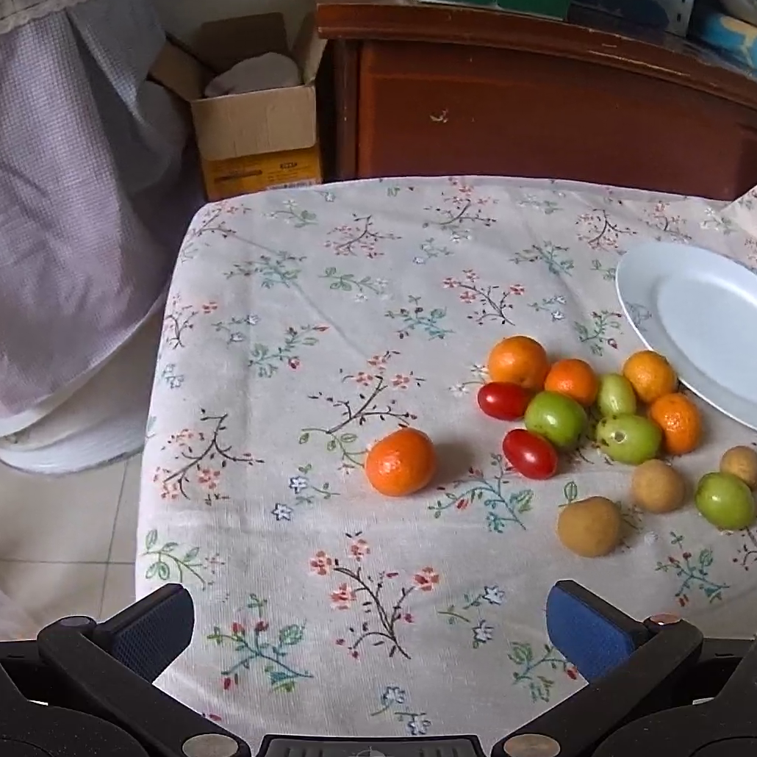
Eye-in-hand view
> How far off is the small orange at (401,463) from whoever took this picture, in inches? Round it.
That's 9 in.
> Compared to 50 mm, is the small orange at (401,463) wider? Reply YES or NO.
NO
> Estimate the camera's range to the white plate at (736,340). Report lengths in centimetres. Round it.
The depth is 34 cm.
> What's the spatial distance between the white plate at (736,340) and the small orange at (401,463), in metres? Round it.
I get 0.29 m.
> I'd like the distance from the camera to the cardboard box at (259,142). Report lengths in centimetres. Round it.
It's about 49 cm away.
